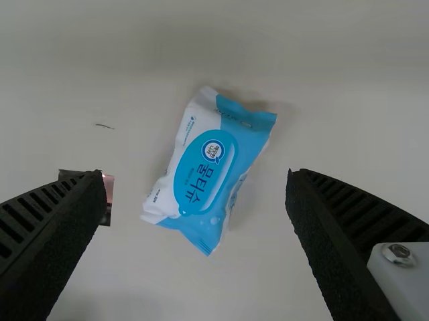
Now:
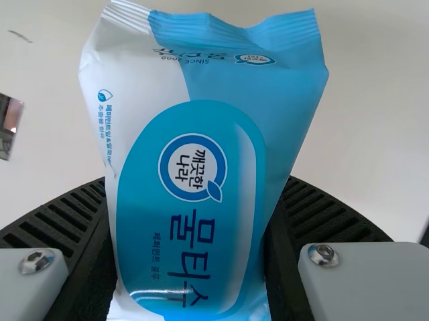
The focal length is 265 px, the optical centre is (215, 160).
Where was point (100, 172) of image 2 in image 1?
hidden
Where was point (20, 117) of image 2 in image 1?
[113, 188]
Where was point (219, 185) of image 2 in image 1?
moved
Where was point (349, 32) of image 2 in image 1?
[362, 47]
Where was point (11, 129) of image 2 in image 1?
[109, 199]
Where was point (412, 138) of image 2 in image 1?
out of view
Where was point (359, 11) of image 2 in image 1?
[365, 28]
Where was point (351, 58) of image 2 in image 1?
[371, 66]
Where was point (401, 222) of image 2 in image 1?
out of view
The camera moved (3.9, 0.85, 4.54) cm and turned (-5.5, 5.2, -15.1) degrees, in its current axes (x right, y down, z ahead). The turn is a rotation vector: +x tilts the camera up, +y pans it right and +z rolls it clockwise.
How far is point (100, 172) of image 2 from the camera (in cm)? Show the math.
In image 1: hidden, so can't triangulate
Estimated depth ≈ 24.4 cm
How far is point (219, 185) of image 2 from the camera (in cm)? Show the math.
In image 1: it moved, so can't triangulate
Estimated depth ≈ 7.5 cm
